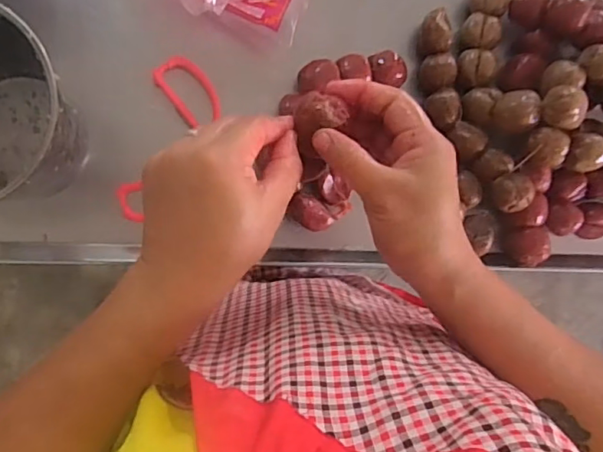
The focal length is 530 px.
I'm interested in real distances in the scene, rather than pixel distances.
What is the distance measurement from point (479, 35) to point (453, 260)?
0.274 m

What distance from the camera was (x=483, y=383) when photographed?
0.896 feet

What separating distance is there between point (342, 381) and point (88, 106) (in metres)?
0.335

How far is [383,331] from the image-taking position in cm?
32.6

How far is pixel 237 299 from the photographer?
0.409 metres

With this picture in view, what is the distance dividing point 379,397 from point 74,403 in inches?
6.32

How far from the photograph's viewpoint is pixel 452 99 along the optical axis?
1.578ft

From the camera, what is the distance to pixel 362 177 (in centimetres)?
30.3

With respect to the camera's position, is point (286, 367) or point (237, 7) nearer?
point (286, 367)

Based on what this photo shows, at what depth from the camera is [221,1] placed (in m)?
0.430

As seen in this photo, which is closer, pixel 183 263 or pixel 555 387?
pixel 183 263

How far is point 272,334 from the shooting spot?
0.321 meters

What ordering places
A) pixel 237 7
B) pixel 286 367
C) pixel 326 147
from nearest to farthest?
pixel 286 367
pixel 326 147
pixel 237 7

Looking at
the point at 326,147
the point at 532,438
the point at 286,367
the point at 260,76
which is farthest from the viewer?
the point at 260,76

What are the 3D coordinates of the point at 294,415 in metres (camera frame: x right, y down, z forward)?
(-0.003, 0.087, 0.242)

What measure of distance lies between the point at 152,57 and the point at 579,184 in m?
0.400

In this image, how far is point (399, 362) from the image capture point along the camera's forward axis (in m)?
0.292

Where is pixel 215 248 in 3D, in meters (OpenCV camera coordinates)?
(-0.046, 0.012, 0.278)

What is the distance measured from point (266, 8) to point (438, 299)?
28.6 cm

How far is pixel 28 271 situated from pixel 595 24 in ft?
3.699

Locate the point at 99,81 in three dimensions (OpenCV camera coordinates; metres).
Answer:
(-0.179, -0.128, 0.463)

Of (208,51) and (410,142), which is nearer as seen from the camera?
(410,142)

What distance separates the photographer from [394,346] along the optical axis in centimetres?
31.1
